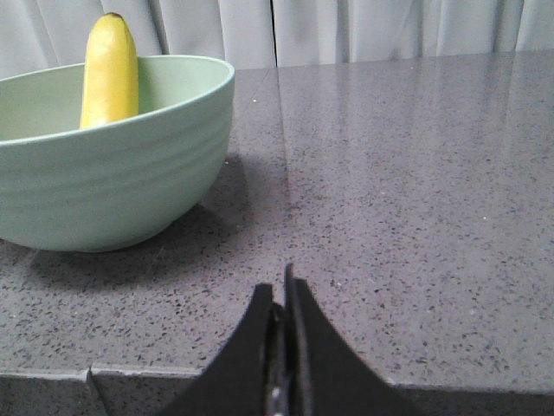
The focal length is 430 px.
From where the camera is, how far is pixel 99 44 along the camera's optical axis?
1.069ft

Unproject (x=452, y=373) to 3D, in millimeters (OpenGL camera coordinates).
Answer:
(74, -73, -180)

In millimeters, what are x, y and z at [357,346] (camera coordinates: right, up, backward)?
(38, -68, -197)

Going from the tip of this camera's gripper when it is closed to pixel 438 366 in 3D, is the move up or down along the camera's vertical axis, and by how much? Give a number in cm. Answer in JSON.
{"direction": "down", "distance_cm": 4.0}

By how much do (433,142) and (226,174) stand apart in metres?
0.19

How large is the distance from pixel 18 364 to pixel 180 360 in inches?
3.14

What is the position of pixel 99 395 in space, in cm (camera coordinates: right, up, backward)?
(-8.2, -9.3, -20.4)

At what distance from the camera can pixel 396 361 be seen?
18.7 cm

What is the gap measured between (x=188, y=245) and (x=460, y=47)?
62.1 centimetres

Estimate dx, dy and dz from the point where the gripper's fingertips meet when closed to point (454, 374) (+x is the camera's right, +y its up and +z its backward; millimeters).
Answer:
(72, -42, -63)

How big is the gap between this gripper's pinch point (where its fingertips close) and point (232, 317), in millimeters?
111

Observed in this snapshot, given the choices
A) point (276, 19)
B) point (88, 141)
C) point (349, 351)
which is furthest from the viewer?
point (276, 19)

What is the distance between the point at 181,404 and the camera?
0.06m

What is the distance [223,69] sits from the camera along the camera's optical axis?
0.996 feet

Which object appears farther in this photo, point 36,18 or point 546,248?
point 36,18

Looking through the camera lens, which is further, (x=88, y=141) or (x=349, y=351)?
(x=88, y=141)

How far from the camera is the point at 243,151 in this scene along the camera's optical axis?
0.42 m

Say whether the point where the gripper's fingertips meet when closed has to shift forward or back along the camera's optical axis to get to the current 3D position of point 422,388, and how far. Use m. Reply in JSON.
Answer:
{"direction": "forward", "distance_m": 0.060}

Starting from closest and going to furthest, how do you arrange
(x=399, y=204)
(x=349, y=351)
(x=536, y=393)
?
(x=349, y=351) < (x=536, y=393) < (x=399, y=204)

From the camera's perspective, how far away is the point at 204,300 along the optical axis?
23.3cm

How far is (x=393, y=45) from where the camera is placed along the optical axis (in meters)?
0.71

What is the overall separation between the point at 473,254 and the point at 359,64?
0.53 metres

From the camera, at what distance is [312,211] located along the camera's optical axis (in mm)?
305

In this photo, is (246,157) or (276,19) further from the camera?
(276,19)

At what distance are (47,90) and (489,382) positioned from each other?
0.36 metres

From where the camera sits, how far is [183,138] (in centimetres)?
22.8

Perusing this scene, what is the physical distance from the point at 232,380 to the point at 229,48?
0.74 meters
